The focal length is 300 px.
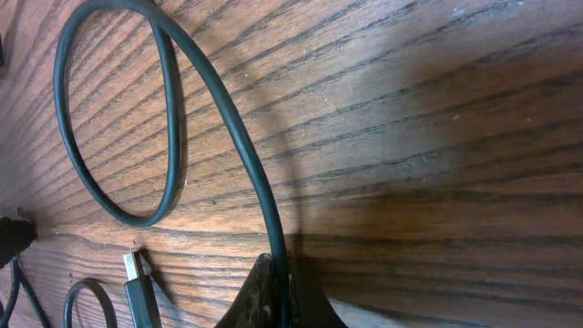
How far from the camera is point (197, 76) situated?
10.0 cm

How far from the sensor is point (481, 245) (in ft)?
0.227

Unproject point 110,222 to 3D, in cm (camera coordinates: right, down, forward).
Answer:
(-9.2, 3.1, 15.1)

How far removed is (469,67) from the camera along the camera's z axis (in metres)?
0.062

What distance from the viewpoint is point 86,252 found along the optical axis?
0.568ft

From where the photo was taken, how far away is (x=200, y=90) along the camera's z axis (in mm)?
100

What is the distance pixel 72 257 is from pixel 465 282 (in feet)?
0.705

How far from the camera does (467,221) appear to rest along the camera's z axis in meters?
0.070

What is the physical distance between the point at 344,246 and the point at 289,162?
3.0 cm

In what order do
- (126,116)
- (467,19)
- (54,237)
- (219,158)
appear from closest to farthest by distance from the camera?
1. (467,19)
2. (219,158)
3. (126,116)
4. (54,237)

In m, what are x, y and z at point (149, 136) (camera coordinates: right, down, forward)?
(-0.056, -0.011, 0.119)

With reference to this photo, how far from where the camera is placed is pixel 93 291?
0.564 feet

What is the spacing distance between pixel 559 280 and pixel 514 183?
2.3 cm

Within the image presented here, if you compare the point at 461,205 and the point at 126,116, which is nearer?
the point at 461,205

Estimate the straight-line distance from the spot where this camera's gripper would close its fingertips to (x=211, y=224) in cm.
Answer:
3.7

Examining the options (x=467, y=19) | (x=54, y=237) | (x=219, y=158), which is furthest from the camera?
(x=54, y=237)

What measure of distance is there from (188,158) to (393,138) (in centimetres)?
7.4

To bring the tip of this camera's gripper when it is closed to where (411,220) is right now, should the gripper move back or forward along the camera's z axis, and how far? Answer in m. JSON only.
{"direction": "back", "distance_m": 0.019}

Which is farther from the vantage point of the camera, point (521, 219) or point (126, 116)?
point (126, 116)

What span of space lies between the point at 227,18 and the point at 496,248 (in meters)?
0.094

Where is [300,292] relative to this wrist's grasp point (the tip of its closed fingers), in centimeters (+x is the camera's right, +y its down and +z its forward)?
(0.3, -0.5, -2.7)

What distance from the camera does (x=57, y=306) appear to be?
0.219 metres

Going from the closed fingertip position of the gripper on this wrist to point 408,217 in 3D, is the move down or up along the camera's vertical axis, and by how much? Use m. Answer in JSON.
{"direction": "up", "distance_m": 0.021}

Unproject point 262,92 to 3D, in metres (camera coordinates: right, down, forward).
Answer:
(-0.008, -0.021, 0.089)

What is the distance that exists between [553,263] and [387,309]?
0.042 metres

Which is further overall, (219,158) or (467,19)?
(219,158)

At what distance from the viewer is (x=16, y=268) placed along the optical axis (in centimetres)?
24.1
